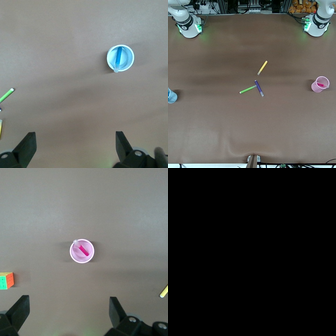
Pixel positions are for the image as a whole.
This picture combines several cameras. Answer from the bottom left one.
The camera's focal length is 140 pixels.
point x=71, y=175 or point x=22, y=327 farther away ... point x=22, y=327
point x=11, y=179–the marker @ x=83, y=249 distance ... 42.7 centimeters
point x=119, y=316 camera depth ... 11.6 centimeters
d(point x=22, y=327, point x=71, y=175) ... 73.4 centimeters
